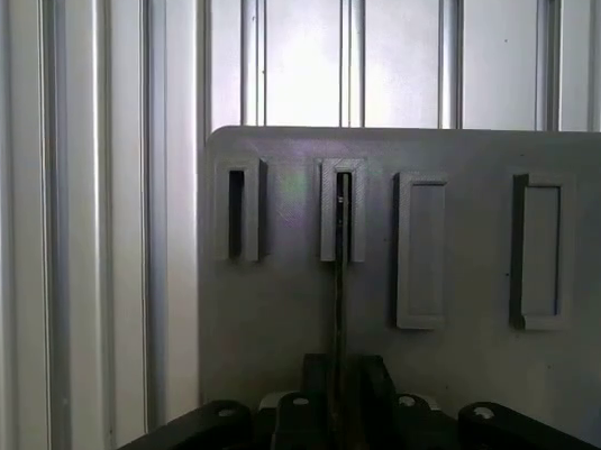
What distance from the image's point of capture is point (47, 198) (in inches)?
7.14

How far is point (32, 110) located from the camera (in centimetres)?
18.0

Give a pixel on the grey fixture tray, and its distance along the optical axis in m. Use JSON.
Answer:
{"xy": [481, 363], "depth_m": 0.170}

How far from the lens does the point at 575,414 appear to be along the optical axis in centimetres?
17.0

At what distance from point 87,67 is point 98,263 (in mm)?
79

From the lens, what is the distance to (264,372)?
173mm

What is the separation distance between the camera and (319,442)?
0.087 metres

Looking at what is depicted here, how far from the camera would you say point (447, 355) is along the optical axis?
0.559 feet

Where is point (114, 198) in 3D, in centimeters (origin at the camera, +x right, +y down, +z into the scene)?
(-7.5, -1.1, 18.0)

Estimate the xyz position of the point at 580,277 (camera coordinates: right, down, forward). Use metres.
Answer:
(0.110, 0.021, 0.169)

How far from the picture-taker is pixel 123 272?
18.0 centimetres

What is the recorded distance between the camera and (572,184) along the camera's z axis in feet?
0.531

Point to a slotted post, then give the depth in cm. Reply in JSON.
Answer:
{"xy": [343, 211], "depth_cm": 15.2}

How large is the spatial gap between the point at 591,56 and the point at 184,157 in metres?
0.171

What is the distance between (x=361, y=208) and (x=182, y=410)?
0.111 meters

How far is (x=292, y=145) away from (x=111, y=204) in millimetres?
77
